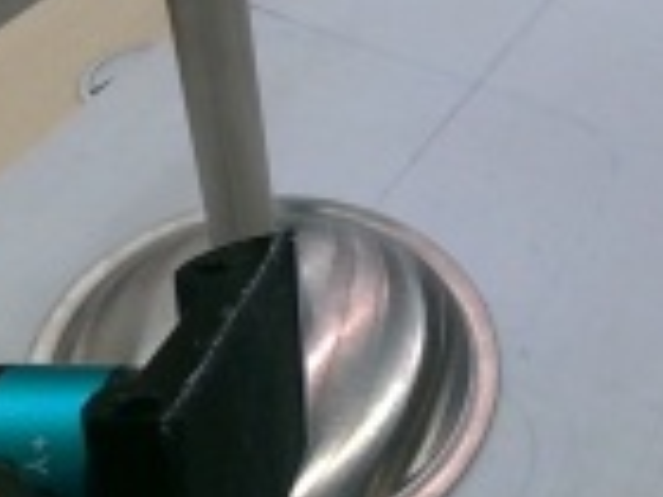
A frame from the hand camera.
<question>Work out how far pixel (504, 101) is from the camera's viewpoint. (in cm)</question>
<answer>42.3 centimeters</answer>
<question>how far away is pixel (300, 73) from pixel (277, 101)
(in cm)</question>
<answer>2.1 centimeters</answer>
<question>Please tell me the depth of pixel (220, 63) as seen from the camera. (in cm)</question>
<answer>25.3 centimeters</answer>
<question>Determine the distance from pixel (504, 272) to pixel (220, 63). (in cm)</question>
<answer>14.5 centimeters</answer>
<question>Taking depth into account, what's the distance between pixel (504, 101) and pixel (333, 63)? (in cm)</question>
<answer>7.5 centimeters</answer>
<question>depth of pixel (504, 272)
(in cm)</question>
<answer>35.6 centimeters</answer>
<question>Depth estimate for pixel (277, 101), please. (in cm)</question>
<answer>42.7 centimeters</answer>
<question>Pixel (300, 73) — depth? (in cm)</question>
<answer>44.0 centimeters</answer>
